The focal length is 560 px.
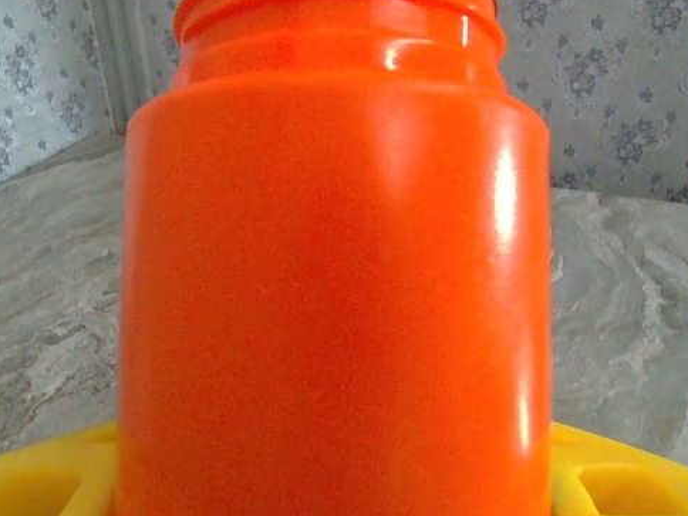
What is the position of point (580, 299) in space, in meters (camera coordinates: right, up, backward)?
(0.166, -0.029, -0.399)

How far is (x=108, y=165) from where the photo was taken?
1.931 ft

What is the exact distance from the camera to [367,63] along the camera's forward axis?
0.174 ft

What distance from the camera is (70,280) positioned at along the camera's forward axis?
0.407 metres

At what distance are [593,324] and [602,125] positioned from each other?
0.922ft

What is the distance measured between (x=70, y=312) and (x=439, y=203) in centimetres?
38.4

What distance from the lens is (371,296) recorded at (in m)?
0.049

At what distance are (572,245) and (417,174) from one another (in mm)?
449

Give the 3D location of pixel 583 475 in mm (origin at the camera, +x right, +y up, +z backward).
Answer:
(29, -26, -69)

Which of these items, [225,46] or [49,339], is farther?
[49,339]

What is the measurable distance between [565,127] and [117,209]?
0.454 m

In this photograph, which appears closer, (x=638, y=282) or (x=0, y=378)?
(x=0, y=378)

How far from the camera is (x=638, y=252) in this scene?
45.2 centimetres

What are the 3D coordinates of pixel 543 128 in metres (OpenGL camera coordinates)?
(0.022, 0.014, -0.061)

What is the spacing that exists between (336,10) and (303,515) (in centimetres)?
4.8

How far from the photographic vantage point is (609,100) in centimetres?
55.6

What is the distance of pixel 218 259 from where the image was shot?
1.95 inches

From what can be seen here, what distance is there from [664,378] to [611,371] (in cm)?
2.9

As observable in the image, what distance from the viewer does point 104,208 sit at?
0.505 meters

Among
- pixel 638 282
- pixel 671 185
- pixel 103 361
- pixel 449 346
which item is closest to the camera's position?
pixel 449 346

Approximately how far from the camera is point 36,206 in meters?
0.506

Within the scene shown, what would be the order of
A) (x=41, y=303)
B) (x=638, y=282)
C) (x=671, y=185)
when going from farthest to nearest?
(x=671, y=185), (x=638, y=282), (x=41, y=303)

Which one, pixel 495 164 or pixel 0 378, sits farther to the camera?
pixel 0 378
